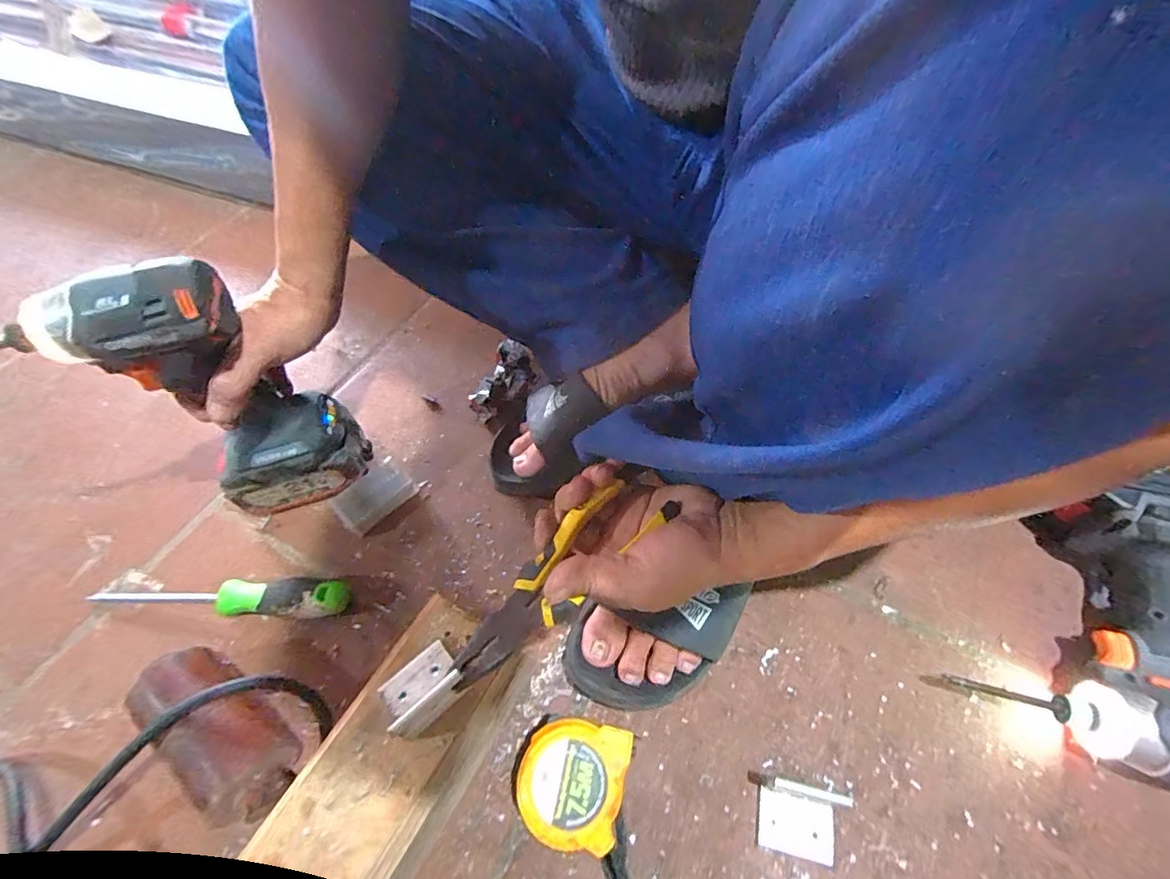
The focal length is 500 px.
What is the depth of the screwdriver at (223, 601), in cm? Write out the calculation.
Opposite edges: (87, 598), (350, 596)
Actual span across the view ≈ 22.4 cm
Span in pixels = √((350 − 87)² + (598 − 596)²) = 263 px
Depth = focal length × actual span / span in pixels = 500 × 22.4 / 263 = 42.6 cm
